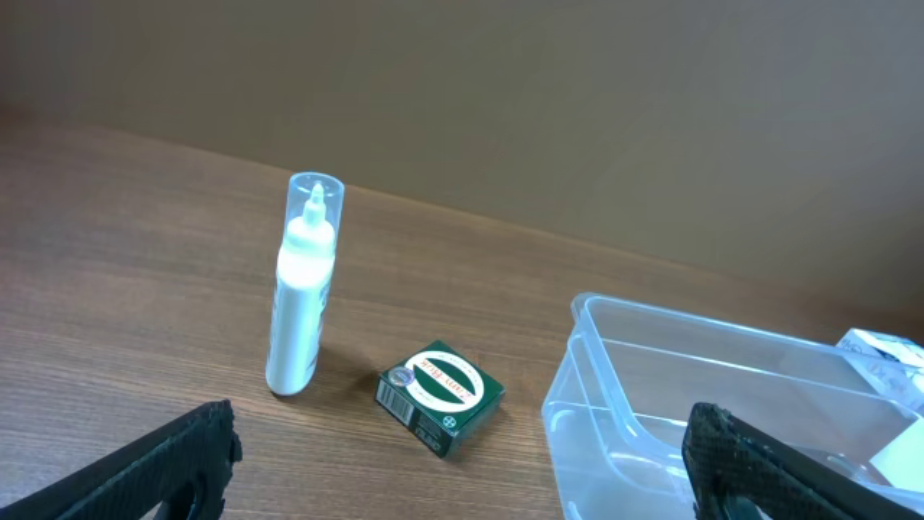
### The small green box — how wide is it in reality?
0.066 m

